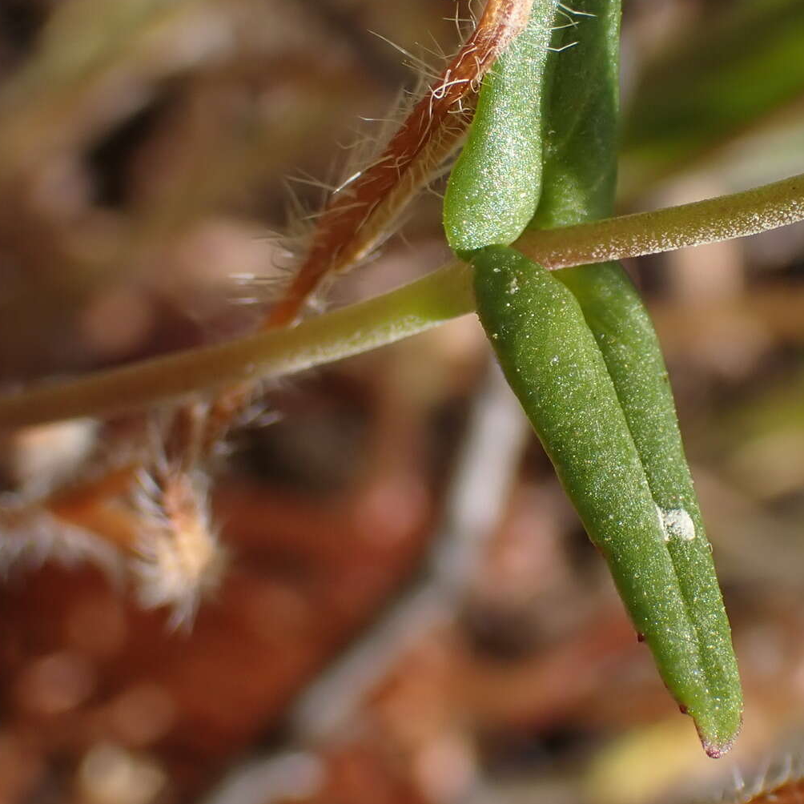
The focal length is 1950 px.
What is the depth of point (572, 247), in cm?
4.8
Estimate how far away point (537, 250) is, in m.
0.049
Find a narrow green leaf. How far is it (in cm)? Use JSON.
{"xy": [615, 477], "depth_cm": 4.6}
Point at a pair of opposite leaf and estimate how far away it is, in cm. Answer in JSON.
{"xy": [592, 305], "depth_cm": 5.0}
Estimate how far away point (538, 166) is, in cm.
4.8
